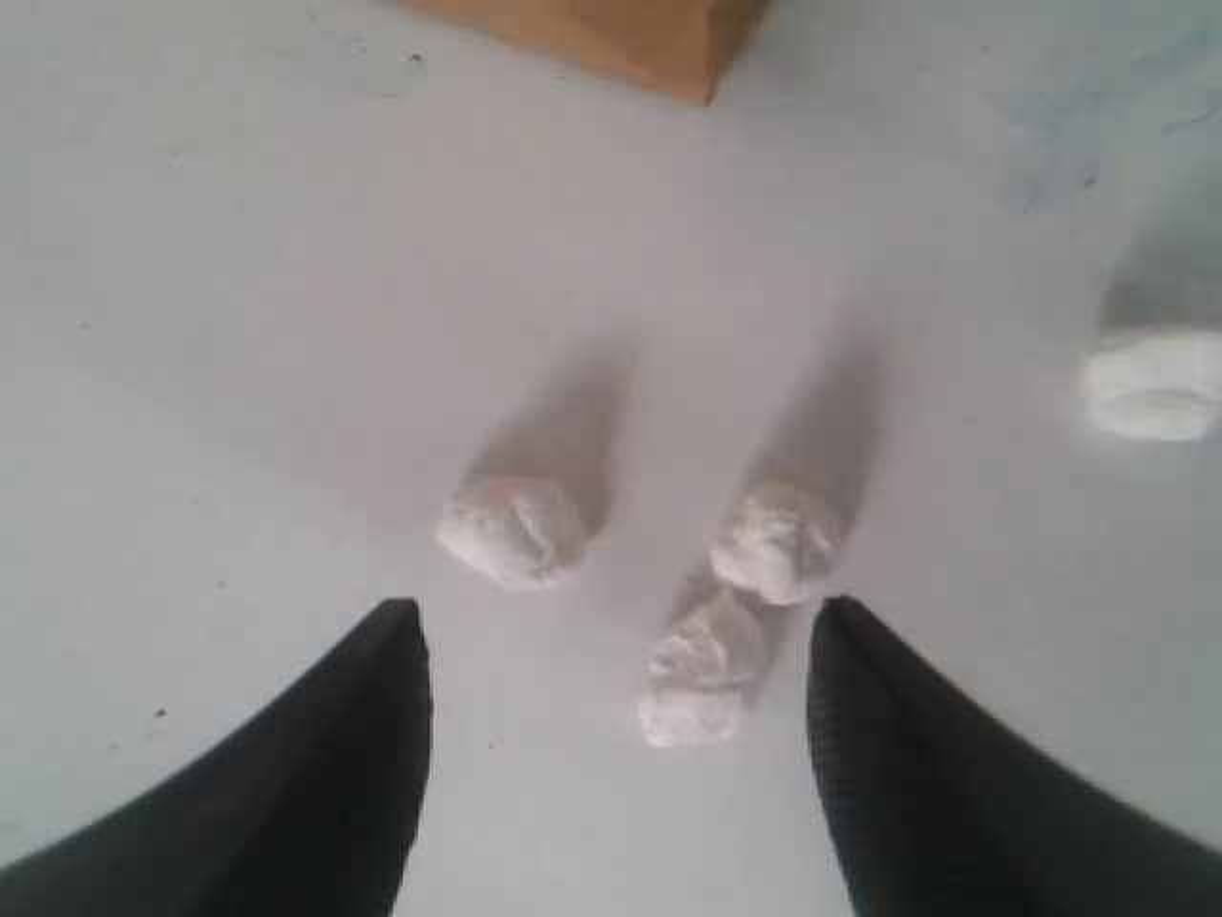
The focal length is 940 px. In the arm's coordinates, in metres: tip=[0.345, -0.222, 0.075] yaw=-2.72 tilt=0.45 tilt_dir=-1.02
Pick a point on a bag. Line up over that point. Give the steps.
Bag: at (669, 46)
Where the gripper would land: (635, 612)
Gap right in the image ~ 0.007 m
Gap up in the image ~ 0.100 m
Image right, in the arm's axes = (cos(yaw), sin(yaw)) = (cos(-2.72), sin(-2.72)) = (-0.912, -0.409)
Image up, in the arm's axes = (-sin(yaw), cos(yaw)) = (0.409, -0.912)
Move = gap right * image right + gap up * image up = 0.007 * (-0.912, -0.409) + 0.100 * (0.409, -0.912) = (0.035, -0.094) m
New position = tip + move = (0.345, -0.222) + (0.035, -0.094) = (0.380, -0.316) m
Distance to move = sqrt(0.035**2 + (-0.094)**2) = 0.100 m
Lined up to begin with (within 0.02 m)? 0.100 >= 0.02, so no
